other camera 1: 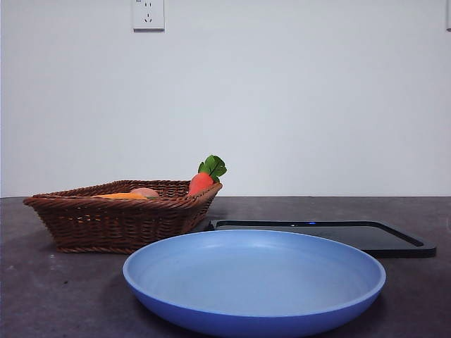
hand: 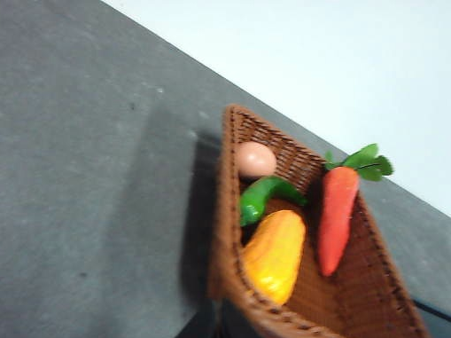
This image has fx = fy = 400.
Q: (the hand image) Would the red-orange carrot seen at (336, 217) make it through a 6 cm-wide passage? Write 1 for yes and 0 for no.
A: 1
